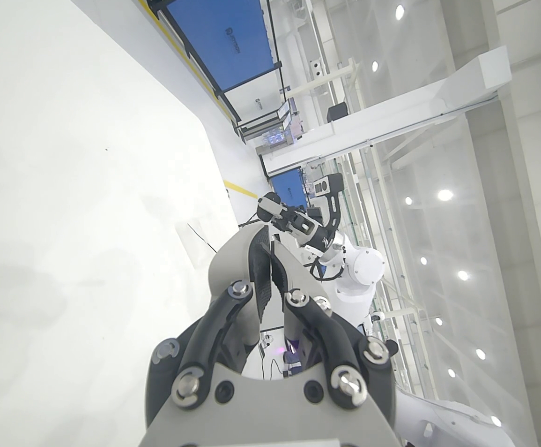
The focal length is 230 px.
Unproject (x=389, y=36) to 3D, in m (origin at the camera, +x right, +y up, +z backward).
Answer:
(1.635, 2.564, -3.094)

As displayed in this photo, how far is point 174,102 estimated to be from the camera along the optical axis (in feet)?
1.795

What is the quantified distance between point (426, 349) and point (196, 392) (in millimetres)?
5656

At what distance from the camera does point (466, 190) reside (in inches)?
105.49

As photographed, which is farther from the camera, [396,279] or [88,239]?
[396,279]

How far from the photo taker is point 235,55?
239.8 cm

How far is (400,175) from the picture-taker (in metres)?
3.869

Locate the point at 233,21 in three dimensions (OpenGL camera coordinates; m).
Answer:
(-0.329, 1.815, -2.044)

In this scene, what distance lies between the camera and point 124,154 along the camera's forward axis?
0.331 meters

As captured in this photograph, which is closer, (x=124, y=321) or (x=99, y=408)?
(x=99, y=408)

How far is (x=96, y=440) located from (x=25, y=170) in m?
0.255

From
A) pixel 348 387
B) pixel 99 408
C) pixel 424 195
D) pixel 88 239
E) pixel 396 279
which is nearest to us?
pixel 348 387

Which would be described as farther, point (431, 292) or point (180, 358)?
point (431, 292)

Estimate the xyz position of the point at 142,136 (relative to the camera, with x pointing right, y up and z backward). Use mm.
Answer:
(-225, 152, -388)

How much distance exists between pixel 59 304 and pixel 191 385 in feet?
0.702

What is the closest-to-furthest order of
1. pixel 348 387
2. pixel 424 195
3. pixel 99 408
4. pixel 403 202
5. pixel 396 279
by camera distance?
pixel 348 387 < pixel 99 408 < pixel 424 195 < pixel 403 202 < pixel 396 279

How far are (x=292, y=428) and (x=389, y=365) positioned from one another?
0.037 m

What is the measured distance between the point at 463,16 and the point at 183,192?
328.8cm

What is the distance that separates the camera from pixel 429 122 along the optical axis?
261.3 centimetres

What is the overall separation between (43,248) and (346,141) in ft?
10.946

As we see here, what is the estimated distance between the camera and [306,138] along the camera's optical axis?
337.3 centimetres

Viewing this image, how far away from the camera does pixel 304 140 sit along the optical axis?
3.382m

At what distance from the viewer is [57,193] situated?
217 millimetres
